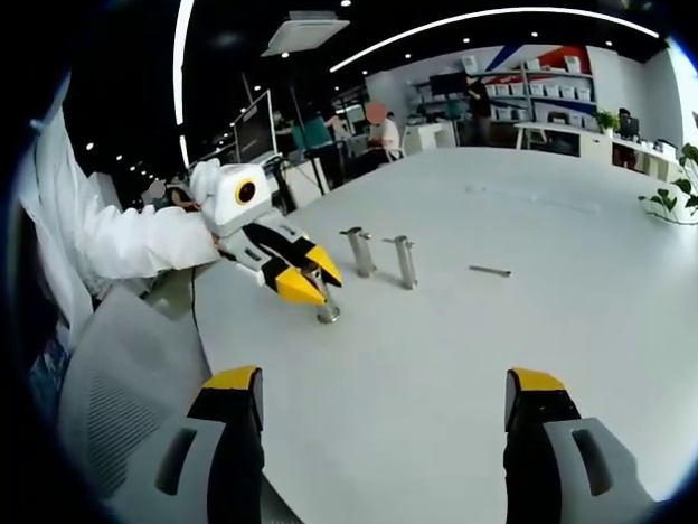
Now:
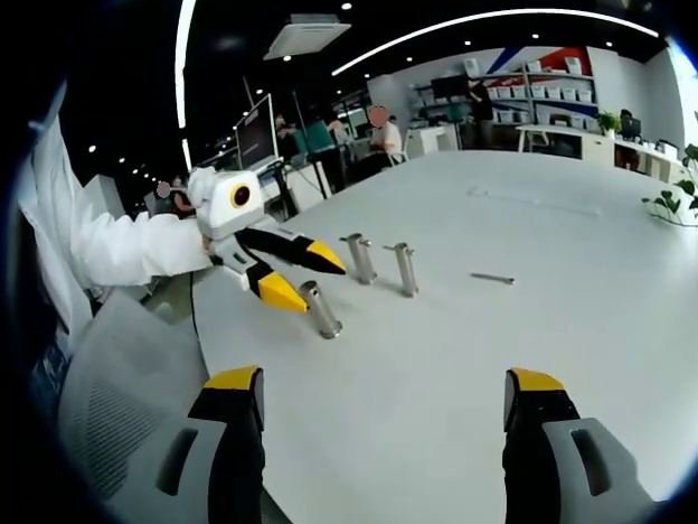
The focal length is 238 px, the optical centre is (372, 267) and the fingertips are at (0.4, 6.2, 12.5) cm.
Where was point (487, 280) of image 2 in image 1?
[484, 273]
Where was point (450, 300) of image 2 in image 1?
[448, 292]
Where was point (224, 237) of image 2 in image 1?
[231, 233]
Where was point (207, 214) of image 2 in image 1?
[212, 210]
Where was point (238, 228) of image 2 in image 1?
[245, 223]
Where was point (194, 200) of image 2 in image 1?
[197, 196]
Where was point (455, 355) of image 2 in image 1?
[454, 346]
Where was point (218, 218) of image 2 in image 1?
[223, 215]
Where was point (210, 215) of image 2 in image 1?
[215, 211]
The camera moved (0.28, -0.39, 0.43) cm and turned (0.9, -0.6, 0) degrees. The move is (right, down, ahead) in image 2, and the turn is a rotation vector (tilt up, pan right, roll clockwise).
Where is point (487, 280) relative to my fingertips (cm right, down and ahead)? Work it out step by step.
Match in image 1: (484, 273)
Lens distortion: small
Corrected for the turn = (484, 273) rotated by (-0.9, 0.6, 0) degrees = (487, 277)
Disparity in y = 277 - 280 = -3 px, too small to triangulate
Depth ≈ 25.2 cm
Right of the camera ≈ 13.2 cm
Down from the camera ≈ 1.5 cm
Offset = (right, down, depth) - fingertips = (13.2, 1.5, 25.2) - (0.4, 6.2, 12.5) = (12.8, -4.7, 12.7) cm
Between the fingers? no
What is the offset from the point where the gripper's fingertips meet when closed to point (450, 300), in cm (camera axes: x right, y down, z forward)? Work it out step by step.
Match in image 1: (448, 292)
Lens distortion: small
Corrected for the turn = (448, 292) rotated by (-0.9, 0.6, 0) degrees = (451, 296)
Disparity in y = 296 - 300 = -4 px, too small to triangulate
Depth ≈ 24.3 cm
Right of the camera ≈ 8.3 cm
Down from the camera ≈ 3.5 cm
Offset = (right, down, depth) - fingertips = (8.3, 3.5, 24.3) - (0.4, 6.2, 12.5) = (7.9, -2.7, 11.8) cm
Between the fingers? no
